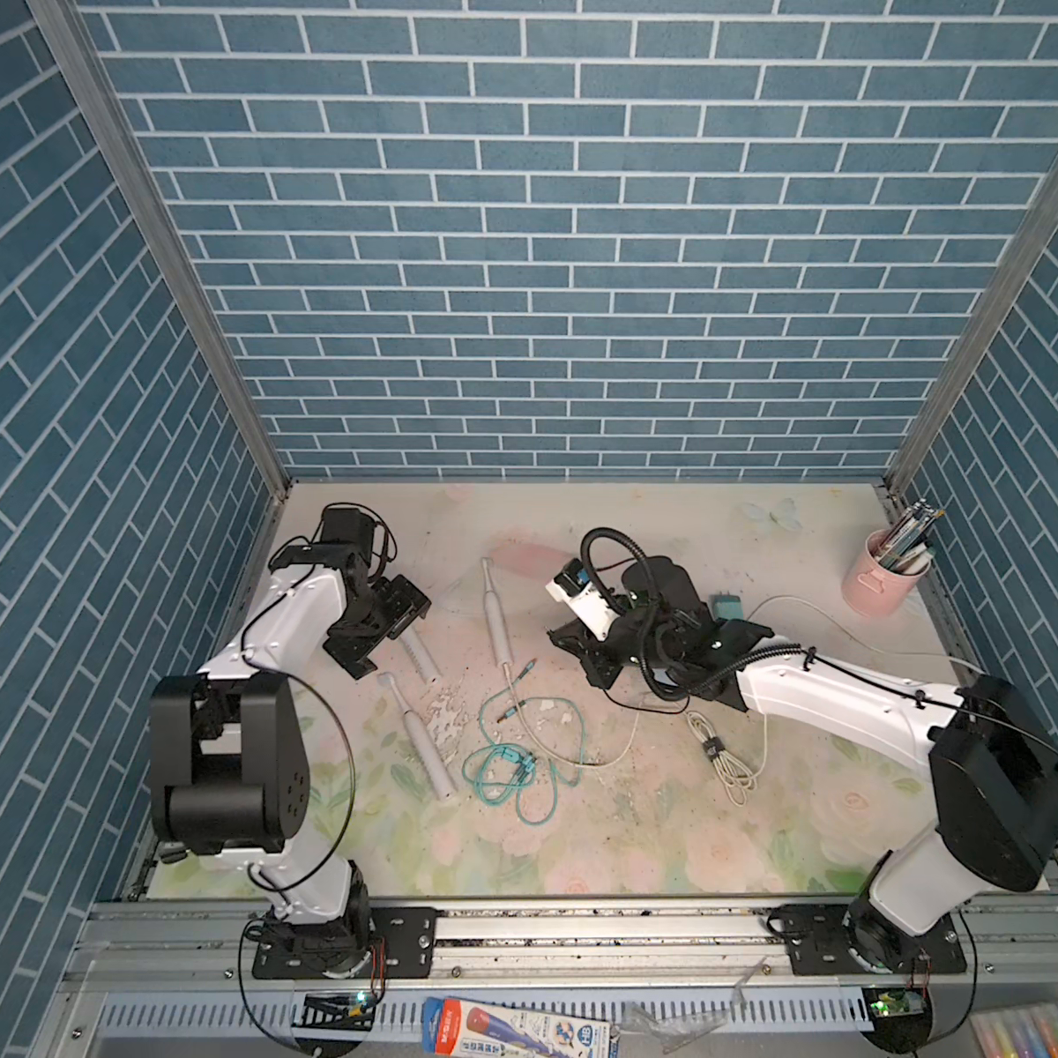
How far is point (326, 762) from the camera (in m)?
0.891
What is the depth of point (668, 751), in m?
0.906
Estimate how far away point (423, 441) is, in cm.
120.4
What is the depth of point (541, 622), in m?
1.035
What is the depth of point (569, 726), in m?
0.926
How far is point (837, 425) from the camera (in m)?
1.181
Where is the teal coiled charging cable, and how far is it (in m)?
(493, 769), 0.888 m
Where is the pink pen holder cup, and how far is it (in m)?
(868, 589), 1.002 m
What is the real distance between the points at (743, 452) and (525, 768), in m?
0.706
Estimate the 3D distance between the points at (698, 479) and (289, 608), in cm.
88.4
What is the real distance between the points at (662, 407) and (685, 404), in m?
0.040
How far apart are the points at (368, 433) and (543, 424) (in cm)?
32.2
